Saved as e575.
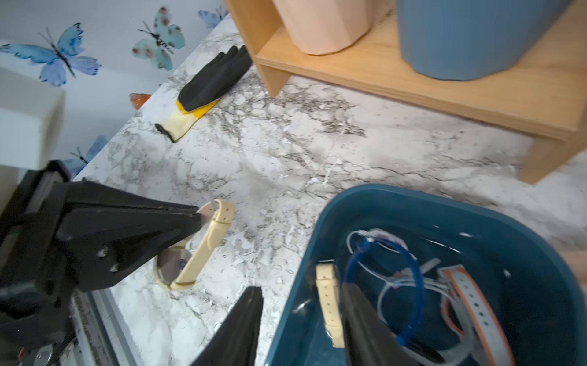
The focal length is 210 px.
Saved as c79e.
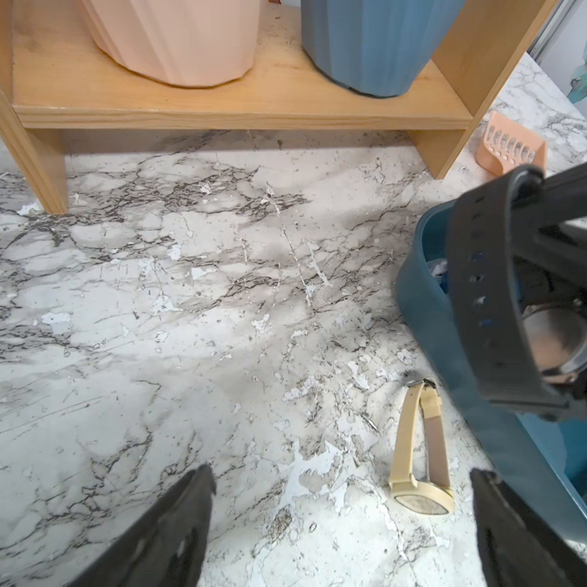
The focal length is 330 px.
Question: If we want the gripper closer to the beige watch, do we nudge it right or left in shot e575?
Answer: left

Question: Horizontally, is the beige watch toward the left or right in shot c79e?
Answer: right

